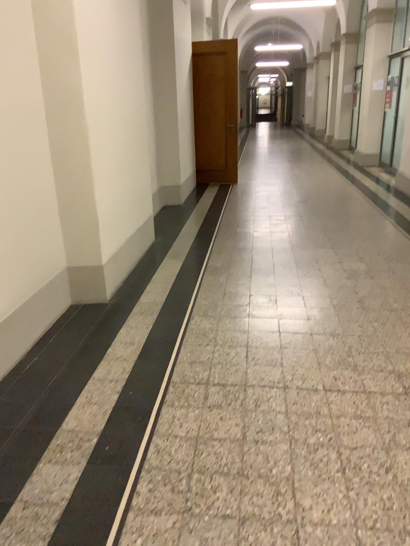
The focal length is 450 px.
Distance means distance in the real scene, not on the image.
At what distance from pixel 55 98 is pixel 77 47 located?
1.13 ft

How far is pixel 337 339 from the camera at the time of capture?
2838 mm

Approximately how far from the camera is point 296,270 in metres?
3.93

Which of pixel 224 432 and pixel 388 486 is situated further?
pixel 224 432

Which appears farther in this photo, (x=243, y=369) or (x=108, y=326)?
(x=108, y=326)

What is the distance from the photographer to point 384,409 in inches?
85.4

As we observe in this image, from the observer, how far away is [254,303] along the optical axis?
132 inches

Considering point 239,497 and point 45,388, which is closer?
point 239,497

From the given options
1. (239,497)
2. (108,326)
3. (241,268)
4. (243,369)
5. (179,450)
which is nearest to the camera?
(239,497)

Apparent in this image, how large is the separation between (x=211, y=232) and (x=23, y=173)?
2497 mm

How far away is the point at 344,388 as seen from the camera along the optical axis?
234 cm

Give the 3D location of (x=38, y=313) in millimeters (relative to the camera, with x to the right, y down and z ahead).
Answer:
(-1056, 297, 2893)

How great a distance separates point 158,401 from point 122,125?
235 centimetres

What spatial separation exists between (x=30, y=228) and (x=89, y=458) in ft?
4.83

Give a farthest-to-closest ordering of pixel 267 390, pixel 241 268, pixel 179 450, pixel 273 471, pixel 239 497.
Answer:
pixel 241 268, pixel 267 390, pixel 179 450, pixel 273 471, pixel 239 497

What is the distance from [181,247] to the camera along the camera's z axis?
14.8ft

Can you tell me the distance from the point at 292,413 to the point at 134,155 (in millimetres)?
2861

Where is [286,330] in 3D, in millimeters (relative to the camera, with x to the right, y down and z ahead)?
(534, 415, 2957)

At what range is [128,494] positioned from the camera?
172 centimetres

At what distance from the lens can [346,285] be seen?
143 inches

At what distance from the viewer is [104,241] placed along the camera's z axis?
3479 mm

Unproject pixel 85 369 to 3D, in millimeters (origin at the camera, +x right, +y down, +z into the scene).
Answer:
(-670, 577, 2564)

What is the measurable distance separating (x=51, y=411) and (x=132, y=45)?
326 centimetres
